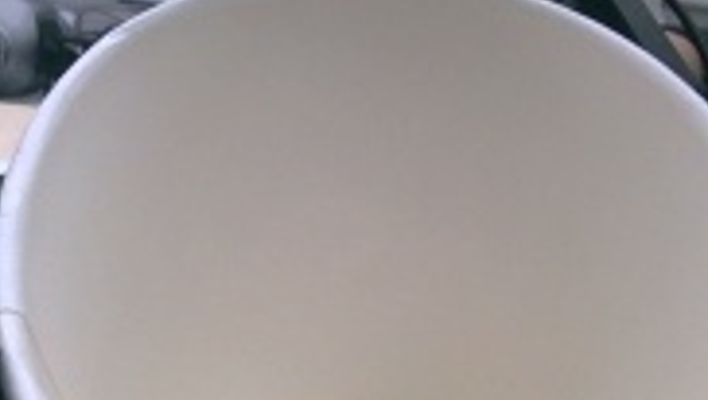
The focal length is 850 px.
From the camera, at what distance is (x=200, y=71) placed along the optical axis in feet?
0.333

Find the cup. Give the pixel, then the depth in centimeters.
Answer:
(379,254), 13.5 centimeters

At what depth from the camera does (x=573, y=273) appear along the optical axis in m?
0.111

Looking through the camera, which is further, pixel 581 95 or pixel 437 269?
pixel 437 269

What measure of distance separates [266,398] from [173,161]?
59 mm

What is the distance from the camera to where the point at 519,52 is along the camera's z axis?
0.107 meters

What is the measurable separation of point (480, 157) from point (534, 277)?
18 mm

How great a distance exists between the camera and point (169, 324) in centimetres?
11.5

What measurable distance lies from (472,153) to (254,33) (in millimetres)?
35

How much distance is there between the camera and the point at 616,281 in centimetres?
10.1

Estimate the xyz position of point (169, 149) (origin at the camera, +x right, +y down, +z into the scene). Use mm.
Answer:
(-23, -6, 102)

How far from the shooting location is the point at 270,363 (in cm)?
14.3

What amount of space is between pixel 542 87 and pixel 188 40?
0.143ft

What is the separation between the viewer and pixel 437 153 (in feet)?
0.398

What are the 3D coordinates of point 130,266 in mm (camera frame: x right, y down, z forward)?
(-27, 8, 100)

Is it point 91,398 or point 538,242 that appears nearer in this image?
point 91,398

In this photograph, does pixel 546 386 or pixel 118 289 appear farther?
pixel 546 386

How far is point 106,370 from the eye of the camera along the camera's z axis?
0.096 m
